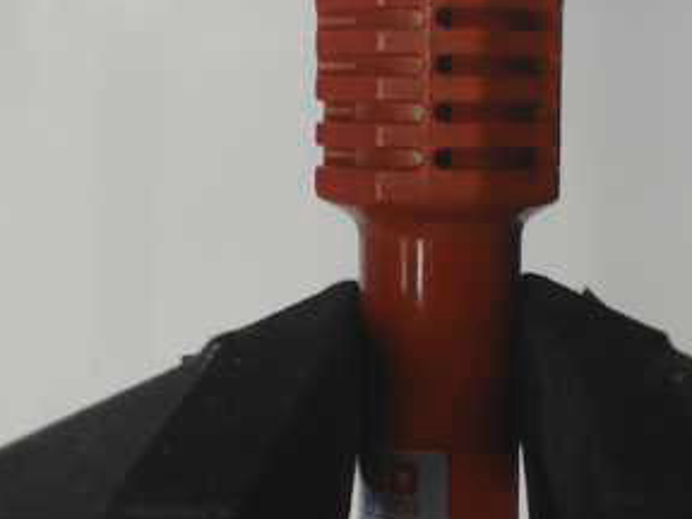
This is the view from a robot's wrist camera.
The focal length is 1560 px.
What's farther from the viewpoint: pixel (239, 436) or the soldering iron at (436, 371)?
Of the two, pixel (239, 436) and the soldering iron at (436, 371), the farther is the soldering iron at (436, 371).
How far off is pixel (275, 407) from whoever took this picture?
The image puts pixel (275, 407) at a depth of 11.0 cm.
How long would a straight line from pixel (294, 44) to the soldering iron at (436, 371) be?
The distance from pixel (294, 44) to the soldering iron at (436, 371) is 14.7 cm.
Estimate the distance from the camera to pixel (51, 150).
From where the picture was taken, pixel (51, 150) is about 29.0 cm away.
